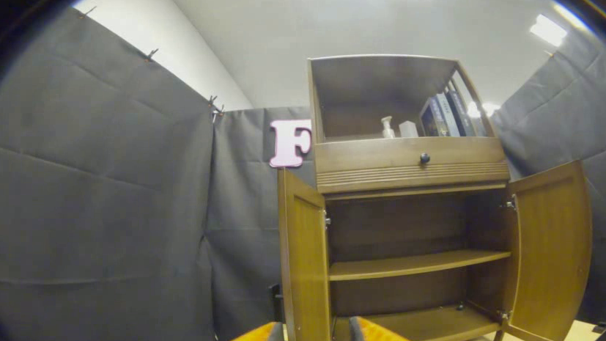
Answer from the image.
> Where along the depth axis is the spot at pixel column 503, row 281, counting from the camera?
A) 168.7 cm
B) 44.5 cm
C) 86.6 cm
B
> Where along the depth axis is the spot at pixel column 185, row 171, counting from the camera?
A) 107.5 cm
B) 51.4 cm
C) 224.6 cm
A
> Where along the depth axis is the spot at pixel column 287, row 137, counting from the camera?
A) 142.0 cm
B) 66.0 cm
A
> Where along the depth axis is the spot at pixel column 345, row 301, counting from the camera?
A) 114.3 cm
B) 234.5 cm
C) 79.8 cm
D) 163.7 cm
C
